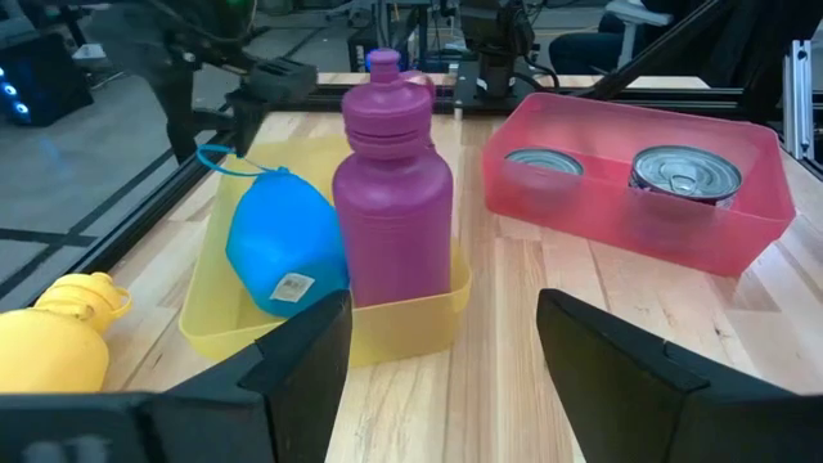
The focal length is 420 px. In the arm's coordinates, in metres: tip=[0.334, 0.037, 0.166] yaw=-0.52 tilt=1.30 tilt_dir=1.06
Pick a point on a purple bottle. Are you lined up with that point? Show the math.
Purple bottle: pixel (392, 178)
Where the gripper would land, going straight down: below the picture
Gap right in the picture ~ -0.024 m
Gap up in the picture ~ 0.133 m
Picture right, in the arm's axes = (cos(yaw), sin(yaw)) = (cos(-0.52), sin(-0.52)) = (0.868, -0.497)
Picture up, in the arm's axes = (-sin(yaw), cos(yaw)) = (0.497, 0.868)
Move = gap right * picture right + gap up * picture up = -0.024 * (0.868, -0.497) + 0.133 * (0.497, 0.868) = (0.045, 0.127) m
Goal = tip + move = (0.334, 0.037) + (0.045, 0.127) = (0.379, 0.164) m
Distance to move = sqrt(0.045**2 + 0.127**2) = 0.135 m
Lined up (within 0.02 m)? 0.135 >= 0.02, so no
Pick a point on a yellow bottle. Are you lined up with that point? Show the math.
Yellow bottle: pixel (53, 345)
Where the gripper would land, going straight down: below the picture
Gap right in the picture ~ -0.241 m
Gap up in the picture ~ 0.091 m
Picture right, in the arm's axes = (cos(yaw), sin(yaw)) = (cos(-0.52), sin(-0.52)) = (0.868, -0.497)
Picture up, in the arm's axes = (-sin(yaw), cos(yaw)) = (0.497, 0.868)
Move = gap right * picture right + gap up * picture up = -0.241 * (0.868, -0.497) + 0.091 * (0.497, 0.868) = (-0.164, 0.199) m
Goal = tip + move = (0.334, 0.037) + (-0.164, 0.199) = (0.170, 0.236) m
Distance to move = sqrt((-0.164)**2 + 0.199**2) = 0.258 m
Lined up (within 0.02 m)? 0.258 >= 0.02, so no
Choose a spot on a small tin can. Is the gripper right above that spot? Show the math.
Small tin can: pixel (684, 172)
Where the gripper would land, going straight down: below the picture
Gap right in the picture ~ 0.225 m
Gap up in the picture ~ 0.252 m
Picture right, in the arm's axes = (cos(yaw), sin(yaw)) = (cos(-0.52), sin(-0.52)) = (0.868, -0.497)
Picture up, in the arm's axes = (-sin(yaw), cos(yaw)) = (0.497, 0.868)
Move = gap right * picture right + gap up * picture up = 0.225 * (0.868, -0.497) + 0.252 * (0.497, 0.868) = (0.321, 0.107) m
Goal = tip + move = (0.334, 0.037) + (0.321, 0.107) = (0.655, 0.144) m
Distance to move = sqrt(0.321**2 + 0.107**2) = 0.338 m
Lined up (within 0.02 m)? 0.338 >= 0.02, so no
